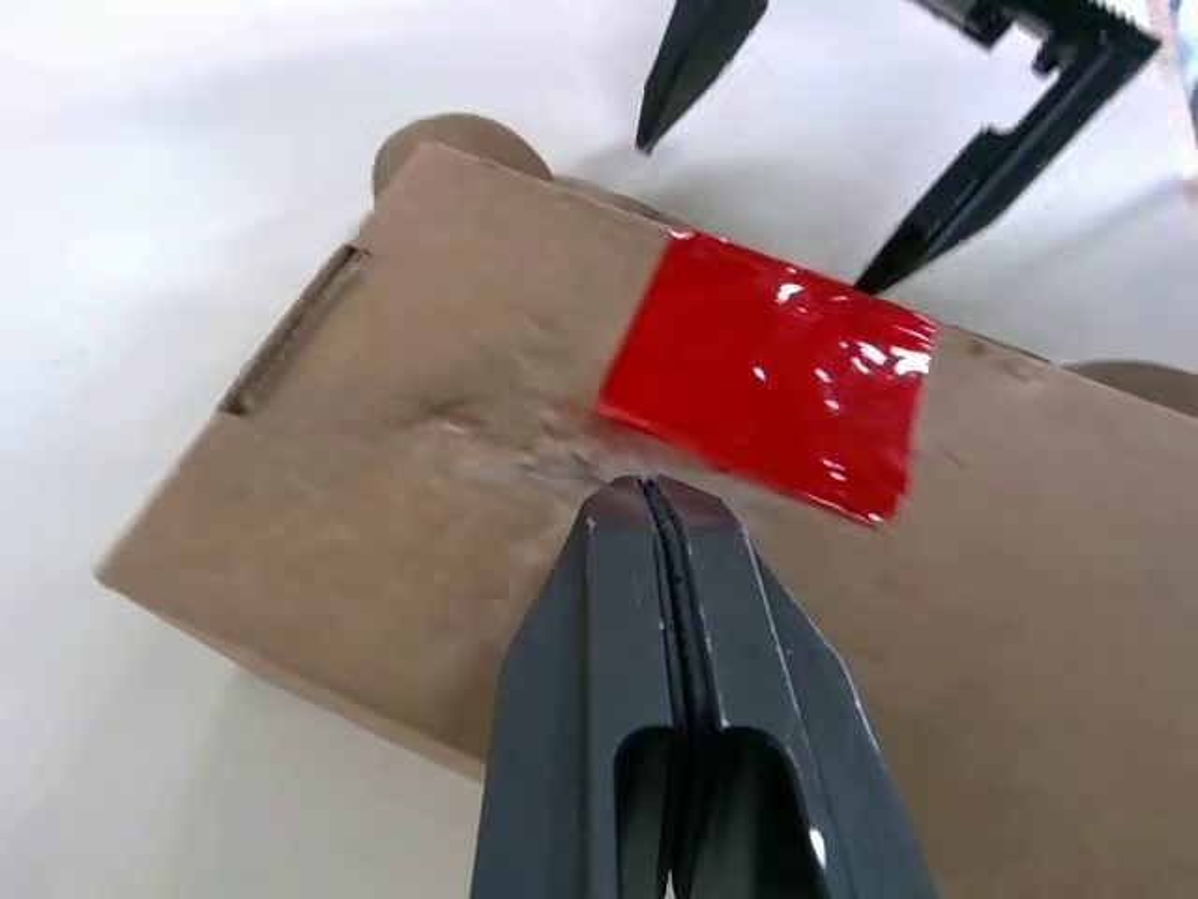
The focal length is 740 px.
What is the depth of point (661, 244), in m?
0.127
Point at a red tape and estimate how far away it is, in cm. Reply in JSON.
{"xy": [762, 366], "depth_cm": 11.5}
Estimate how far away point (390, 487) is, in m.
0.107
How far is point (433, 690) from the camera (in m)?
0.093
